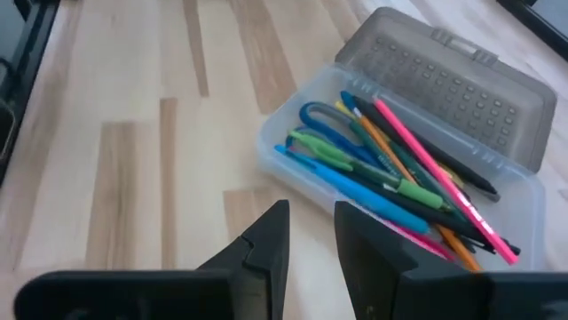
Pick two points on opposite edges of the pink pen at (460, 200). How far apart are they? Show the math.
Real size ≈ 16.4 cm
Edge pixels: (374, 100), (514, 262)
Size in pixels = √((514 − 374)² + (262 − 100)²) = 214 px
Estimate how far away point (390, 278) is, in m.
0.062
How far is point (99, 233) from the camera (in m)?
0.186
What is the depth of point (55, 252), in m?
0.175
